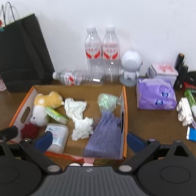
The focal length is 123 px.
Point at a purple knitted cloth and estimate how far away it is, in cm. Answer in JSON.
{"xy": [104, 138], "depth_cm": 29.1}
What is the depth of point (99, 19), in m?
0.355
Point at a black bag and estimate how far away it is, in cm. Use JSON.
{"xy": [19, 54], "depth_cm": 38.1}
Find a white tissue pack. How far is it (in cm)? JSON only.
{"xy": [58, 136], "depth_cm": 30.2}
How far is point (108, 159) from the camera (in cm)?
22.5
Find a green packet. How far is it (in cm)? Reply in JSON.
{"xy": [56, 115], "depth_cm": 34.3}
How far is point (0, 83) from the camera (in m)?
0.534
